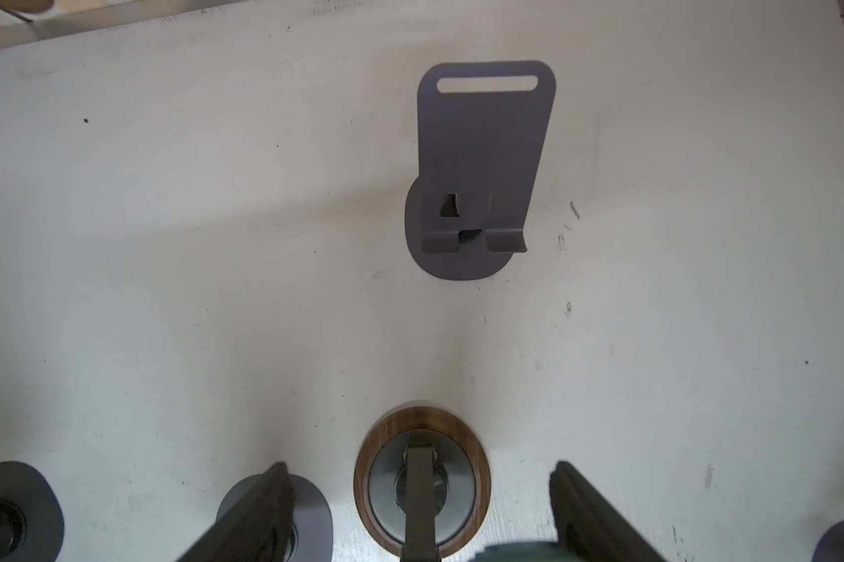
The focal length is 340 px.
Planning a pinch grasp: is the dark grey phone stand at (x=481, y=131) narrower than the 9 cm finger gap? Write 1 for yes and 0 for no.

1

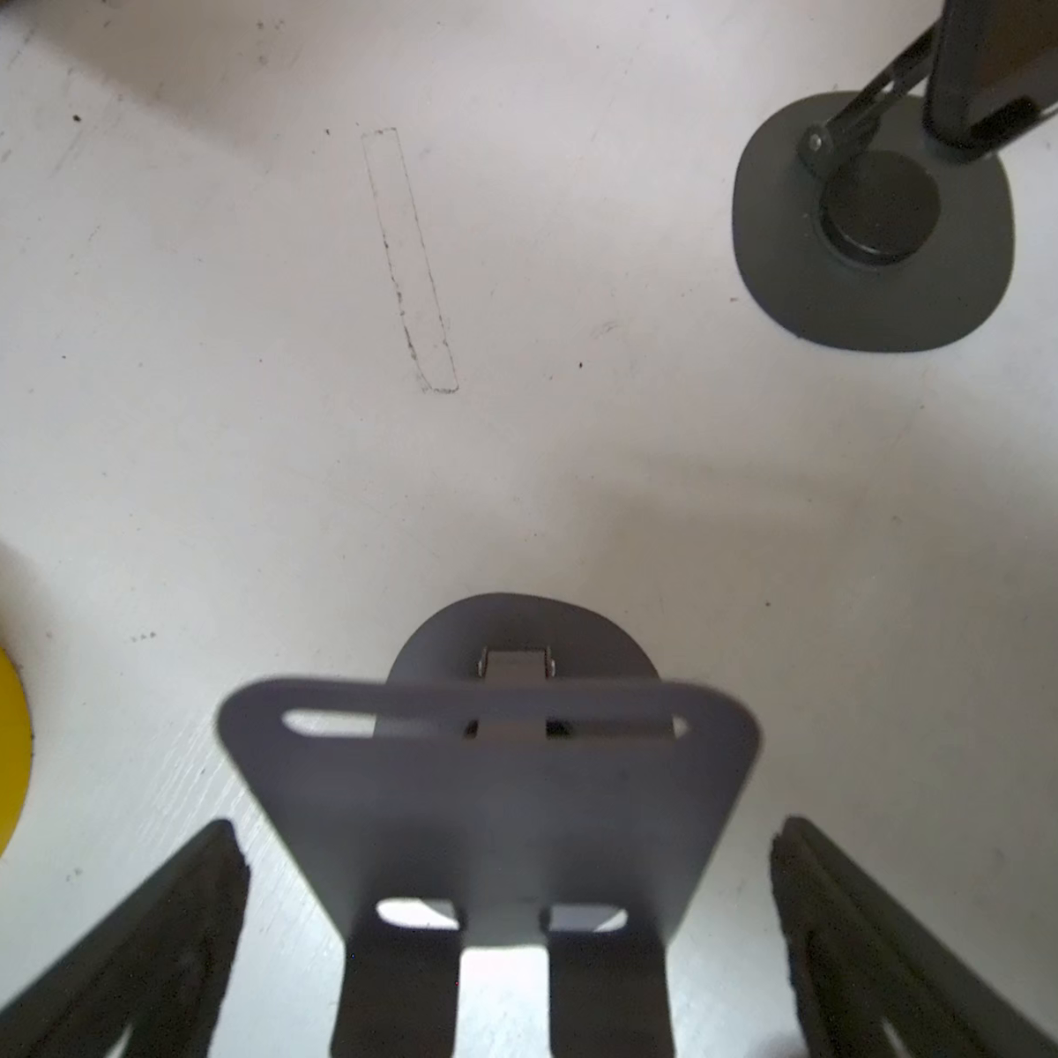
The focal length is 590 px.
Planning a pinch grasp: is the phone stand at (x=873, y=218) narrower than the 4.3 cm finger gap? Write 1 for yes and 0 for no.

0

